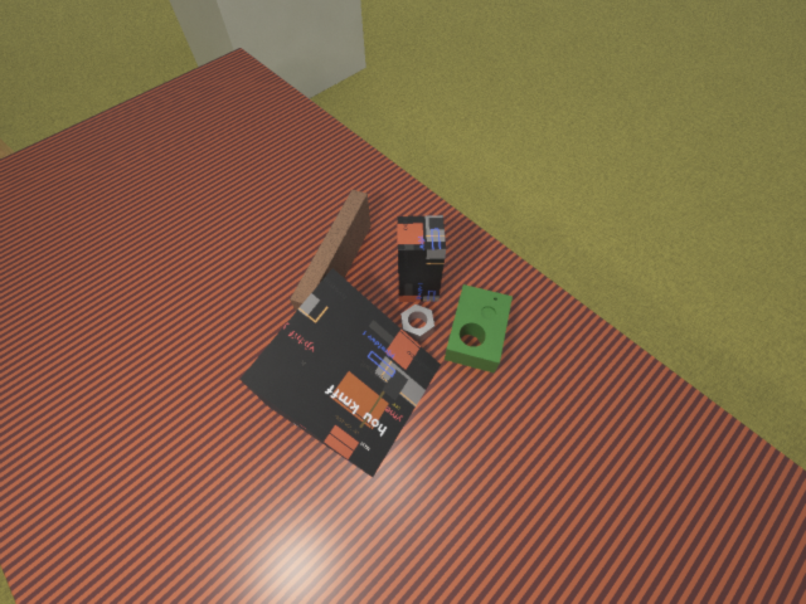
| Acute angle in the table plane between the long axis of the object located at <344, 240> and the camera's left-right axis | 70 degrees |
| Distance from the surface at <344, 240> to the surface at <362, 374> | 0.173 metres |
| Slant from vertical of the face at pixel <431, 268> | 0 degrees |
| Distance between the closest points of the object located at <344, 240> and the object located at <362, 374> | 0.010 metres |
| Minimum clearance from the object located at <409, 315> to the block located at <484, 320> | 0.021 metres |
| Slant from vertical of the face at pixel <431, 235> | 90 degrees |
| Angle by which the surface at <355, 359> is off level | 34 degrees |
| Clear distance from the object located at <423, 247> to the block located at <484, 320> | 0.026 metres |
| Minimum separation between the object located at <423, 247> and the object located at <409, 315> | 0.015 metres |
